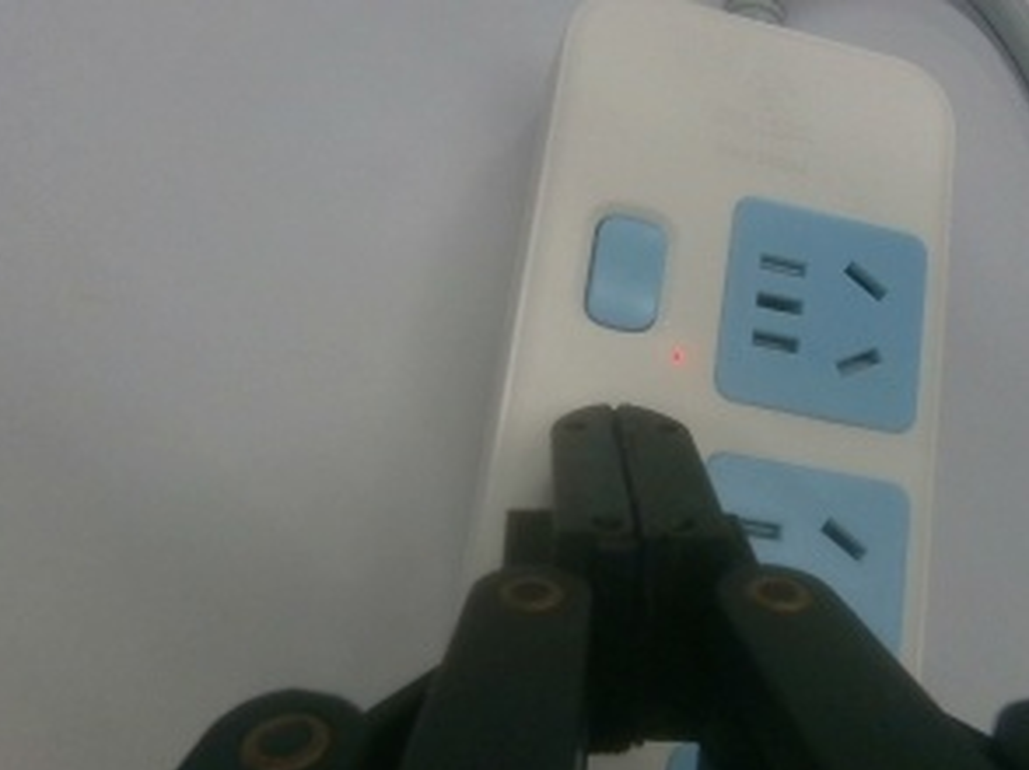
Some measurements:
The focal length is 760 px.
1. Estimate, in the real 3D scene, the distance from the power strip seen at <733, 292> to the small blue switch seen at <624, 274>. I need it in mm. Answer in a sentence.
The estimated distance from the small blue switch seen at <624, 274> to the power strip seen at <733, 292> is 18 millimetres.
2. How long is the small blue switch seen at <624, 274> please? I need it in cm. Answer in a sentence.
A ruler laid along the small blue switch seen at <624, 274> would read about 1.8 centimetres.
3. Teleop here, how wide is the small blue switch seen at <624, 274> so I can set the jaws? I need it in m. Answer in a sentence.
The true width of the small blue switch seen at <624, 274> is 0.011 metres.
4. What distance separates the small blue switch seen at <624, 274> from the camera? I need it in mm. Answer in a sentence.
Seen from the camera, the small blue switch seen at <624, 274> lies at a depth of 120 millimetres.
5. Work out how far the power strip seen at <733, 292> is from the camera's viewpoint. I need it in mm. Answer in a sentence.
The estimated depth of the power strip seen at <733, 292> from the camera is 121 millimetres.
